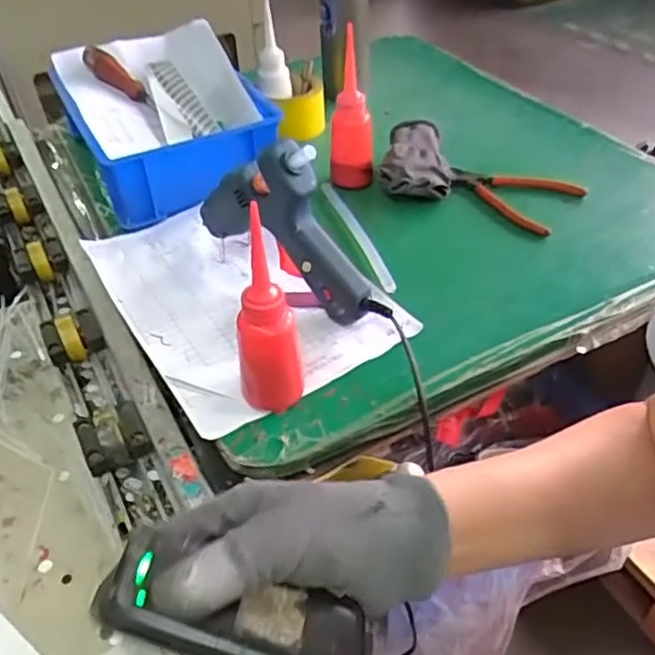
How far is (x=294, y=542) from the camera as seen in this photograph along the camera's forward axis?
27.2 cm

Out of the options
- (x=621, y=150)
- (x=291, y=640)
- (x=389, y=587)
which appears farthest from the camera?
(x=621, y=150)

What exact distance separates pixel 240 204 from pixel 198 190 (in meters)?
0.154

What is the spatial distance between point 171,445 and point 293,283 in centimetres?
21.3

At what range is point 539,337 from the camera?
21.50 inches

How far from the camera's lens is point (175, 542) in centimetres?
28.4

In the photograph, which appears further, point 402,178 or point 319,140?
point 319,140

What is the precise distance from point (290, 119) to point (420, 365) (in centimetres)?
43.8

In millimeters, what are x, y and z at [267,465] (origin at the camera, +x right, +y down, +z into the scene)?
(-43, 100, 466)

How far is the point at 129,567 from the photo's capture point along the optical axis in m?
0.266

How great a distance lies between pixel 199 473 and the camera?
1.555 feet

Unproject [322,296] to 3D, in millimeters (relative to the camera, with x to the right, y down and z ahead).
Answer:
(-4, -28, 565)

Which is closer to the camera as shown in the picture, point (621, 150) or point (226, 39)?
point (621, 150)

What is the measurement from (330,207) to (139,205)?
207 mm

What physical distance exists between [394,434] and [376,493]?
0.205m

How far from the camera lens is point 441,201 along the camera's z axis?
0.705 meters

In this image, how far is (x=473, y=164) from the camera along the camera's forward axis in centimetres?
84.2

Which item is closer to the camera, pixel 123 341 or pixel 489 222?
pixel 123 341

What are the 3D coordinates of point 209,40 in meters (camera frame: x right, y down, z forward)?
(-0.154, -0.374, 0.838)

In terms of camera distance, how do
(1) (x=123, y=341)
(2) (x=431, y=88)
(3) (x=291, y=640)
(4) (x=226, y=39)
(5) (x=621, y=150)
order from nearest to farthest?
(3) (x=291, y=640), (1) (x=123, y=341), (5) (x=621, y=150), (2) (x=431, y=88), (4) (x=226, y=39)

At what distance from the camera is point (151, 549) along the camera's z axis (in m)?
0.277

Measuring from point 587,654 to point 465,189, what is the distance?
34.42 inches

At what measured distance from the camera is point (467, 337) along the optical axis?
54.2cm
